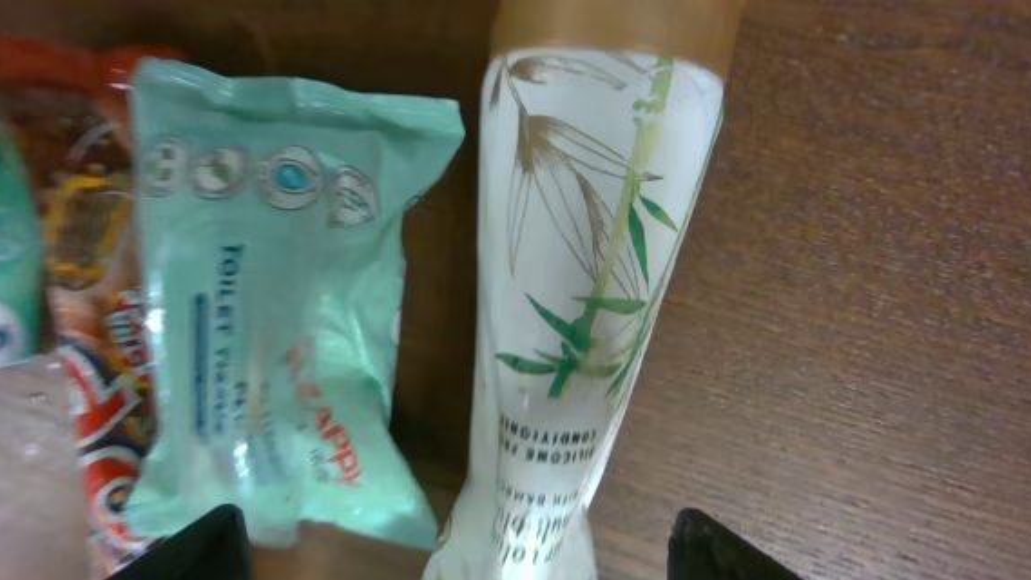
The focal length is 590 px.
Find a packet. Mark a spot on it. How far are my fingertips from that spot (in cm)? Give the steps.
Where the fingertips would meet: pixel (453, 540), depth ≈ 9.5 cm
Packet: pixel (292, 162), depth ≈ 12.7 cm
Ahead = object depth − fingertip depth = 12.7 − 9.5 = 3.2 cm
Right of the fingertips ≈ -3.5 cm
Down from the fingertips ≈ -7.0 cm
Straight-line distance = √(ahead² + right² + down²) = √(3.2² + (-3.5)² + (-7.0)²) = 8.5 cm
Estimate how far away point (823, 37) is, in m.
0.136
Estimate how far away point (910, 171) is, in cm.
13.7
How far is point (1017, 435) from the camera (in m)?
0.143
